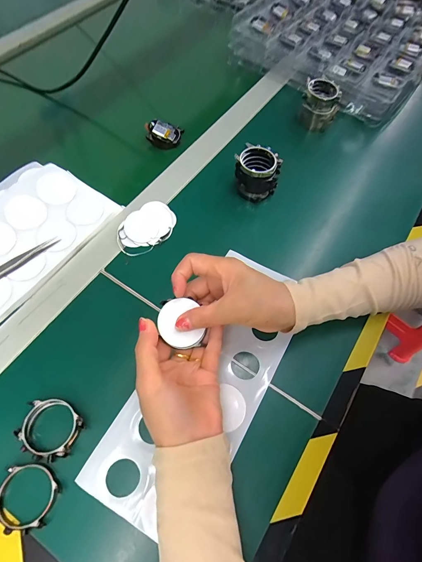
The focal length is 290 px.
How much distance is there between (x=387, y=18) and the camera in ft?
2.067

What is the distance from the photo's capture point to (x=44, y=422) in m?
0.256

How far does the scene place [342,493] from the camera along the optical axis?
1.373ft

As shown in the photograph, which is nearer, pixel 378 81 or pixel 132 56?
pixel 378 81

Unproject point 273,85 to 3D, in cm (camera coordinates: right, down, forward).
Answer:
(11.1, -33.8, 52.8)

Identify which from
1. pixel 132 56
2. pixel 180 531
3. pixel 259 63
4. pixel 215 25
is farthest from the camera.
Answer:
pixel 132 56

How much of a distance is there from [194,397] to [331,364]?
0.148 meters

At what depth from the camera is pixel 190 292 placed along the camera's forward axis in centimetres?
27.8

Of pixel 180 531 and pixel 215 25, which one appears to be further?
pixel 215 25

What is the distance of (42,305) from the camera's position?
32.5cm

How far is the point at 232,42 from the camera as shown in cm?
54.5

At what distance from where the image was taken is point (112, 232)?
36.4 cm

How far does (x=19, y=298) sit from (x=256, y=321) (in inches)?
10.22

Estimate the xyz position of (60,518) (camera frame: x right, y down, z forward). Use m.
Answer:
(-0.122, 0.195, 0.232)

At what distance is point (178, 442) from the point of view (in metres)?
0.205

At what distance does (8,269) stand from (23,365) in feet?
0.351

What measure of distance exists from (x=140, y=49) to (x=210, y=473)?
1.066 m

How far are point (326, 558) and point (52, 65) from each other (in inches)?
33.63

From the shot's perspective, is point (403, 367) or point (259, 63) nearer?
point (259, 63)

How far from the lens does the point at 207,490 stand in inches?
7.78

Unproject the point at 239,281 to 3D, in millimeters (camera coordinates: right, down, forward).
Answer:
(25, 2, 249)

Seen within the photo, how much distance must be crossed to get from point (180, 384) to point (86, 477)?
110 millimetres

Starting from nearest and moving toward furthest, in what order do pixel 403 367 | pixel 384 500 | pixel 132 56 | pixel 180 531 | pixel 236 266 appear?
pixel 180 531 → pixel 236 266 → pixel 384 500 → pixel 132 56 → pixel 403 367
